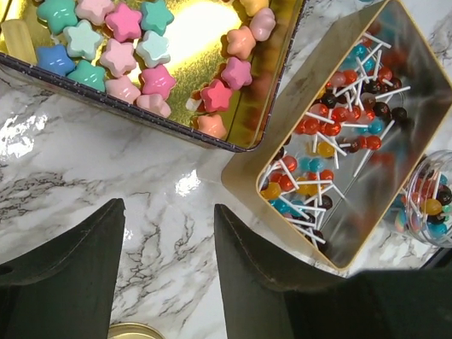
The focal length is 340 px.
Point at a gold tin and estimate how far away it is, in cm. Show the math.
Pixel: (371, 193)
Edge pixels: (290, 83), (409, 173)
Apparent size = √((409 - 290)² + (173 - 83)²) = 149 px
True size ≈ 12.8 cm
Distance from the camera = focal length · true size / apparent size = 340 · 12.8 / 149 = 29.2 cm
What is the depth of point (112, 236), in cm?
12.6
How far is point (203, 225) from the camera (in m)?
0.27
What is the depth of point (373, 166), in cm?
31.7
